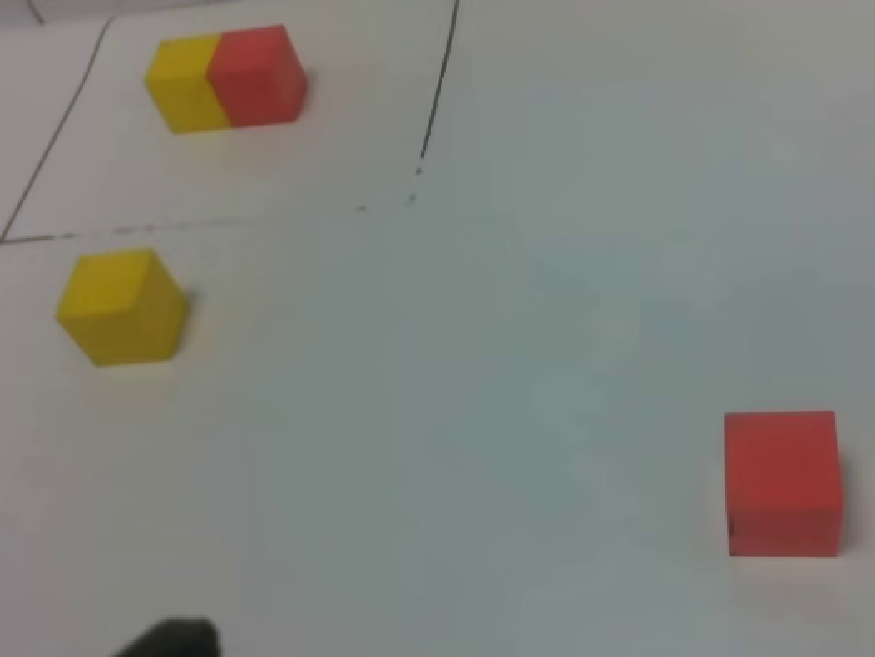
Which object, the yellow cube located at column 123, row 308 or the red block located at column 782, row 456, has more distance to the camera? The yellow cube.
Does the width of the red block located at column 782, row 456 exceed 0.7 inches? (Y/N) Y.
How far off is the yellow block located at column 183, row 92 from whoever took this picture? Around 22.5 inches.
